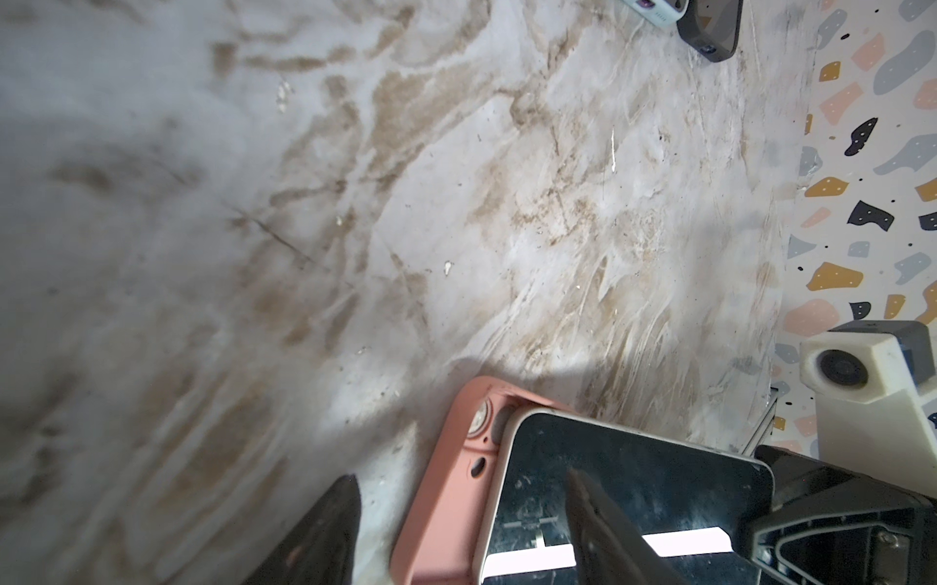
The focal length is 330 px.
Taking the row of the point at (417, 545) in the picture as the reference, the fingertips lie above it.
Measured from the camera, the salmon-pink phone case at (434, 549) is 11.5 cm away.
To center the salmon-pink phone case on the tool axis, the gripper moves 0.9 cm left and 3.4 cm down.
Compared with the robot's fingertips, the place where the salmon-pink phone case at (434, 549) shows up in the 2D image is lower.
